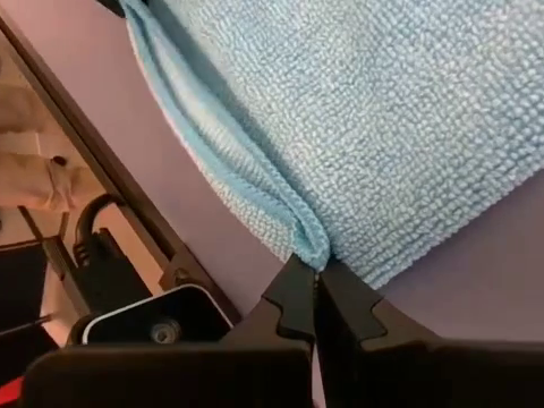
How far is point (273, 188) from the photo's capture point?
11.9 cm

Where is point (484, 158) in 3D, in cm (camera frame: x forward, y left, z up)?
(9.6, -5.6, 1.2)

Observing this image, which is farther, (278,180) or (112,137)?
(112,137)

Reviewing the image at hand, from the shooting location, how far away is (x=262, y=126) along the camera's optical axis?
0.405ft

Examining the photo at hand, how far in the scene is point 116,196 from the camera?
0.544 ft

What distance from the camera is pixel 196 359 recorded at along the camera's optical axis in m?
0.034

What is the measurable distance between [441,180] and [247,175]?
0.196 ft

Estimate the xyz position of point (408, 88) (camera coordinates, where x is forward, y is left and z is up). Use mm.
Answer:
(102, -38, 32)

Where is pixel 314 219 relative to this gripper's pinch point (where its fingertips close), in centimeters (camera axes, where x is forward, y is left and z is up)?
(0.3, -0.2, 1.4)

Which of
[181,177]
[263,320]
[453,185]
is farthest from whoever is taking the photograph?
[181,177]

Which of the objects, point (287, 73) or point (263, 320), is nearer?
point (263, 320)

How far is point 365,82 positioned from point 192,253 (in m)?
0.087

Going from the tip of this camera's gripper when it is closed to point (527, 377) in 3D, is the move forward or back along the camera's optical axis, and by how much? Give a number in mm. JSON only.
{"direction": "back", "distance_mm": 75}

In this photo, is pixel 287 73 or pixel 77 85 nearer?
pixel 287 73

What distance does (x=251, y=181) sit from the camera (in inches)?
4.85

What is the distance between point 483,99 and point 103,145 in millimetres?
151

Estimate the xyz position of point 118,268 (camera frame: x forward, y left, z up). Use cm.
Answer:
(13.0, 5.5, -2.3)

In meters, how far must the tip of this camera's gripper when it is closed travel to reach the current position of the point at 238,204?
0.032

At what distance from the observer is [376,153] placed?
4.21 inches

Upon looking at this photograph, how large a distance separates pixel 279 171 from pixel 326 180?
0.017m

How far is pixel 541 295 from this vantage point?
0.098m

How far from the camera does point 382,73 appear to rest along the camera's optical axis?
0.105 meters

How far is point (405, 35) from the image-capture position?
0.101 metres

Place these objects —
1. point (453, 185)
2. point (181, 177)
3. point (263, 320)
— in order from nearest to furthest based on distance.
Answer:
1. point (263, 320)
2. point (453, 185)
3. point (181, 177)

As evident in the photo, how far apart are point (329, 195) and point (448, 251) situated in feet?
0.127

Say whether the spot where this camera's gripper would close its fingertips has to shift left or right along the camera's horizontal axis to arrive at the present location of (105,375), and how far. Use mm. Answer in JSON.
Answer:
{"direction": "left", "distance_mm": 26}

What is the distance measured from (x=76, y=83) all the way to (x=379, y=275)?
0.164 metres
